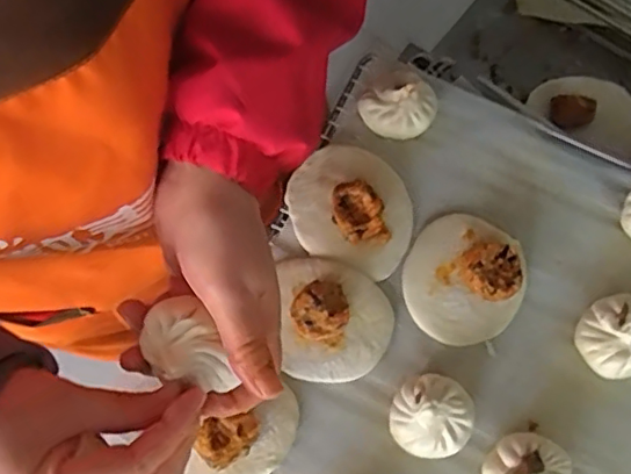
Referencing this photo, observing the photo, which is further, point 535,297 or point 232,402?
point 535,297

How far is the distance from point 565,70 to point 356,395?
1.411ft

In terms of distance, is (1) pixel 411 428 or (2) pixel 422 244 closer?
(1) pixel 411 428

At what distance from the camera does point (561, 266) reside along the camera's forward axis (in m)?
0.491

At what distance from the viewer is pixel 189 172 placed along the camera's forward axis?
0.334 metres

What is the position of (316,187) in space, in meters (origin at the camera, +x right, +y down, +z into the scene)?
(0.000, -0.038, 0.509)

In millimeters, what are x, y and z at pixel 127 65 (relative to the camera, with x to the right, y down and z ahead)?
(-79, -72, 275)

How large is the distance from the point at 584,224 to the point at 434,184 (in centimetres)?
11.8

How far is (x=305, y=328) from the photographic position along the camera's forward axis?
0.458 m

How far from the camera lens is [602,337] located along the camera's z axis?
0.449 meters

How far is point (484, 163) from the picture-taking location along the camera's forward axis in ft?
1.704

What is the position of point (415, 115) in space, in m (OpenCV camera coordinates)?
(0.076, -0.092, 0.497)

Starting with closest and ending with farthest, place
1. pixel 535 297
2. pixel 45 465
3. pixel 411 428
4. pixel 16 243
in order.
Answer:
pixel 45 465 < pixel 16 243 < pixel 411 428 < pixel 535 297

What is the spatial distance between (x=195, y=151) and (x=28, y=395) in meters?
0.142

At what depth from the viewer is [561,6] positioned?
27.17 inches

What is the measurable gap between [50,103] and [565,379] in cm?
38.7

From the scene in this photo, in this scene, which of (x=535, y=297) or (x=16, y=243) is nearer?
(x=16, y=243)

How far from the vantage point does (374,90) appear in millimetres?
503

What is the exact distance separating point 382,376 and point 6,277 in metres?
0.269

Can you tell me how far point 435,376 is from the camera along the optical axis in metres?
0.444

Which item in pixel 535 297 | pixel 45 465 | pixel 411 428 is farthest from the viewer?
pixel 535 297

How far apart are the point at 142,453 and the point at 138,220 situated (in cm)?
12.5

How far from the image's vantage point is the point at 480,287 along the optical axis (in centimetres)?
46.3
